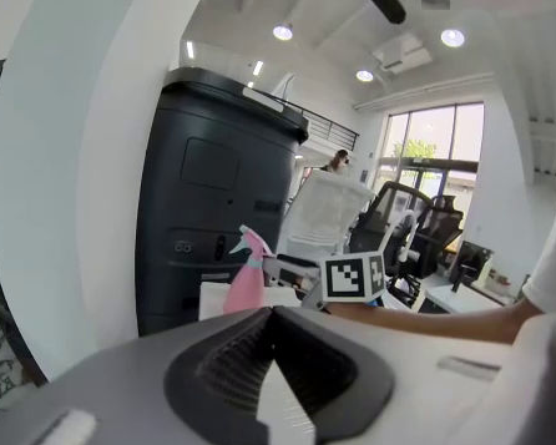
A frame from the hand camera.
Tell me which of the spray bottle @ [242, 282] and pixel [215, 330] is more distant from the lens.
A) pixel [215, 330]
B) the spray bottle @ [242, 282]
B) the spray bottle @ [242, 282]
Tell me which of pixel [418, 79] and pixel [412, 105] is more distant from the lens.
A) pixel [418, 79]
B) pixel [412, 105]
B) pixel [412, 105]
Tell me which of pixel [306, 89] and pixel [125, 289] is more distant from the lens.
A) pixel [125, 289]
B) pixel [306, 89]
B) pixel [306, 89]
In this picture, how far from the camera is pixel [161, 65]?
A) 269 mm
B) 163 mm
A) 269 mm
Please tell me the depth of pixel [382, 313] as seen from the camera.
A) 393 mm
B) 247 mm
B) 247 mm
